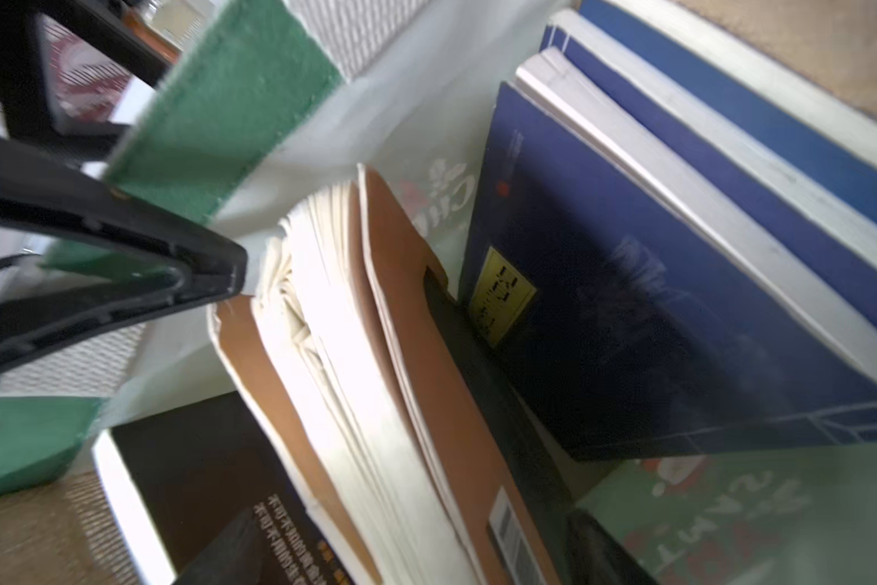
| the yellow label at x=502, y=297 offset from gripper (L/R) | 4.6 cm right |
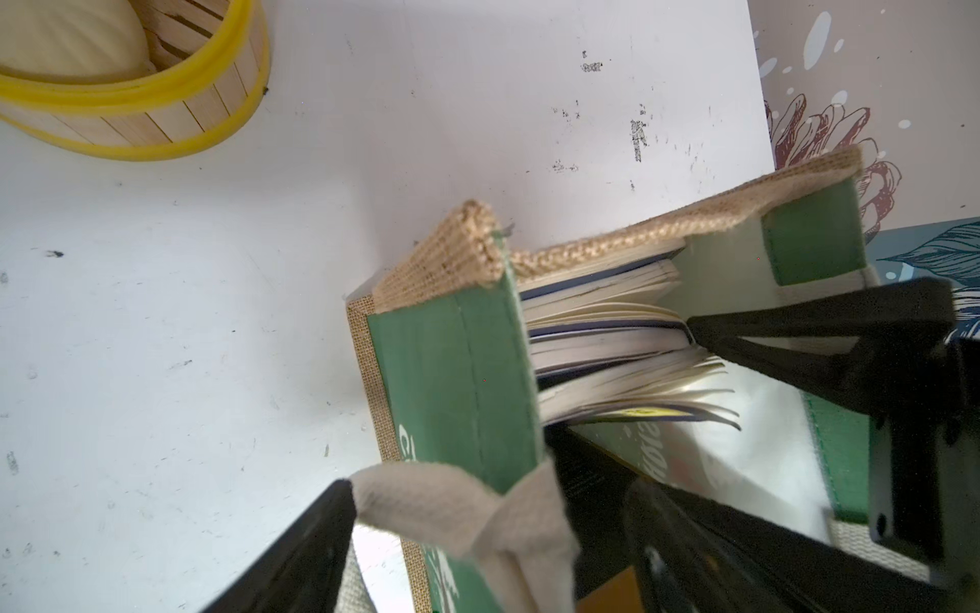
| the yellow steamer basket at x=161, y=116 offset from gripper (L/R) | 17.9 cm left |
